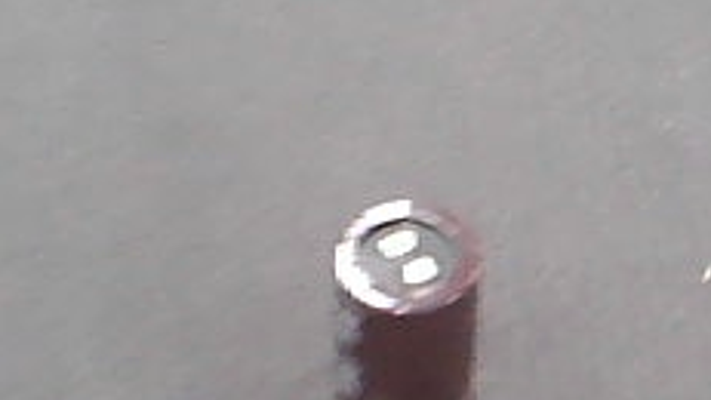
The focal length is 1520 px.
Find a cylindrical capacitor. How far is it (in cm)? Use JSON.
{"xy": [407, 260], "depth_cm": 30.7}
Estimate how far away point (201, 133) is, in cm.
39.4
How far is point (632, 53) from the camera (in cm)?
43.3
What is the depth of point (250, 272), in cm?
35.8
